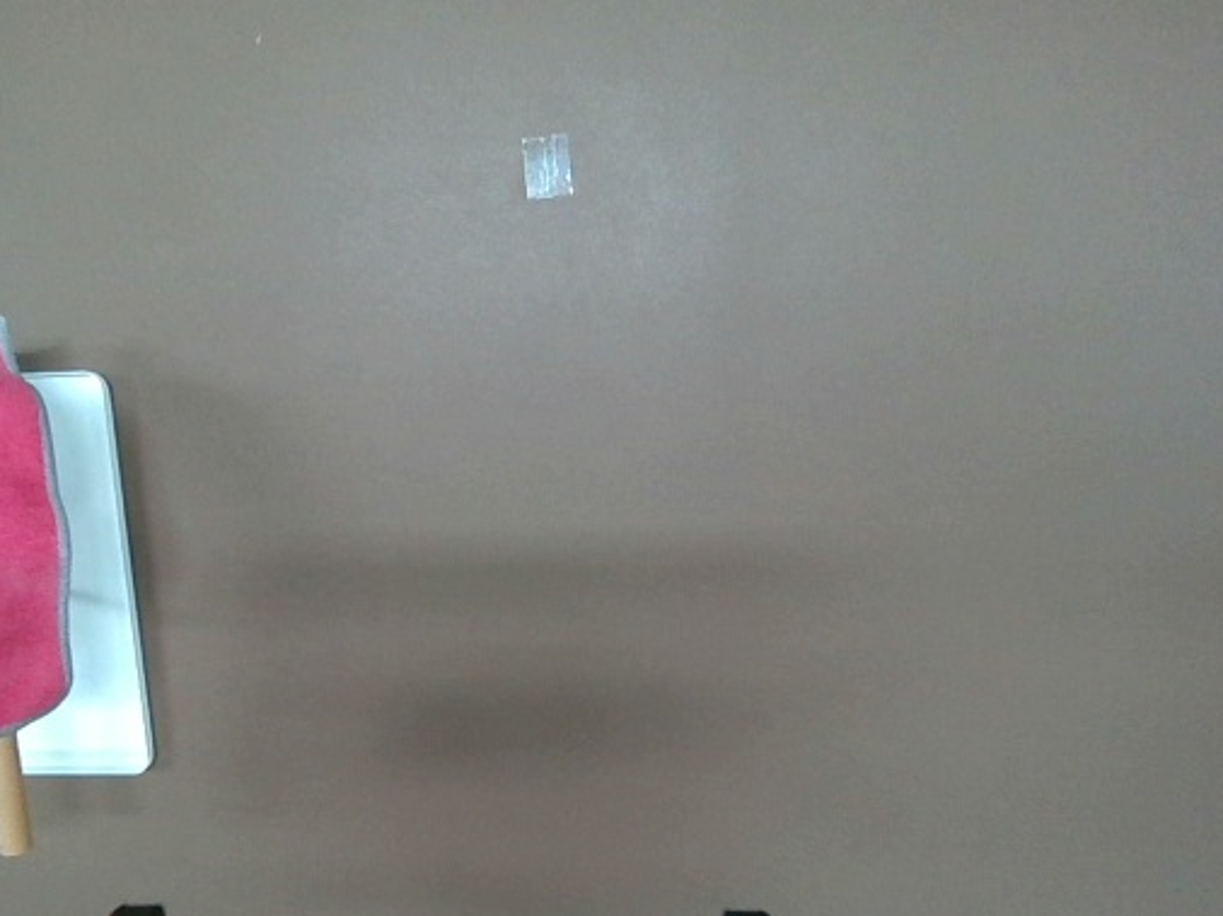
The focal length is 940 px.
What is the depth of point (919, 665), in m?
0.532
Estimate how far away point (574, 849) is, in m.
0.569
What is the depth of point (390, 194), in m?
0.490
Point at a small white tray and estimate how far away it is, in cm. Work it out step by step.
Pixel: (95, 733)
Edges: (85, 370), (85, 774)
Apparent span = 774 - 370 = 404 px
True span ≈ 24.1 cm
Distance from the camera = focal length · true span / apparent span = 940 · 24.1 / 404 = 56.1 cm
